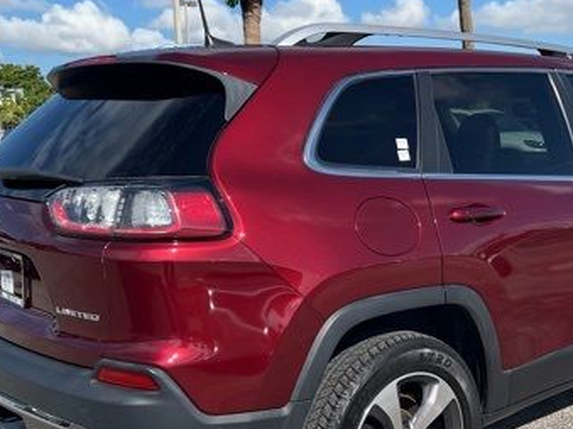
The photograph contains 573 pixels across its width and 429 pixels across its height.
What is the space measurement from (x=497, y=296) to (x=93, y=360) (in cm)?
145

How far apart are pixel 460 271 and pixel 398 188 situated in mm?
374

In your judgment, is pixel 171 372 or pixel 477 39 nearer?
pixel 171 372

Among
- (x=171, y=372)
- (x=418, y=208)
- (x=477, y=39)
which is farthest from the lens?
(x=477, y=39)

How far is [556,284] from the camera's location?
332cm

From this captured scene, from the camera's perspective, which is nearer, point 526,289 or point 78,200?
point 78,200

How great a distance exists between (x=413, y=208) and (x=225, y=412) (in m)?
0.94

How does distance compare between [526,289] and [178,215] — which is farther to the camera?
[526,289]

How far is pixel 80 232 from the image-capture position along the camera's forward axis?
8.64ft

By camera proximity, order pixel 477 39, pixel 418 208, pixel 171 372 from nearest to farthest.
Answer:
pixel 171 372
pixel 418 208
pixel 477 39

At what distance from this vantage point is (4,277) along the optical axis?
3.13m

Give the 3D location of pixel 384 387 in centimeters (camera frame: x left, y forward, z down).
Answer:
(-32, 278, 57)

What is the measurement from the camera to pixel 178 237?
2.49 m

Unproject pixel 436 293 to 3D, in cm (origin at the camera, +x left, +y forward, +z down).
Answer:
(-52, 289, 27)

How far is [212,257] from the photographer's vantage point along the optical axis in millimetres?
2484

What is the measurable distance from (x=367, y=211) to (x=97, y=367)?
97 centimetres

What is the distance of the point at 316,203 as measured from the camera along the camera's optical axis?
2691 mm

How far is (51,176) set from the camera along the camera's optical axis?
2948mm

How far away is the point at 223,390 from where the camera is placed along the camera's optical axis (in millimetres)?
2513

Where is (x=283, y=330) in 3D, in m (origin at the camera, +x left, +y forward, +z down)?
(0.01, 2.57, 0.35)

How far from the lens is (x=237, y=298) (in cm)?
250

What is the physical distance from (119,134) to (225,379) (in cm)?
91

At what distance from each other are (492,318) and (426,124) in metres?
0.76
